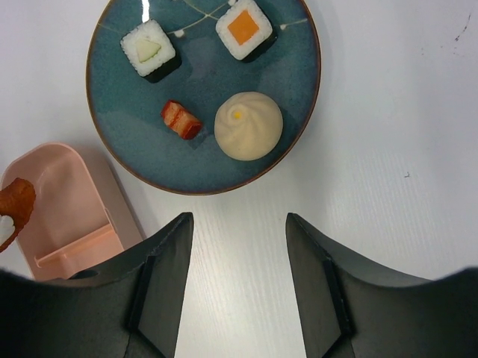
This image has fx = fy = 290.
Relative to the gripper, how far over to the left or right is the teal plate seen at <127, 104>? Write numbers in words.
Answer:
Eleven centimetres left.
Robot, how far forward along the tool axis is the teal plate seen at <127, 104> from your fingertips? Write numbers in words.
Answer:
Sixteen centimetres.
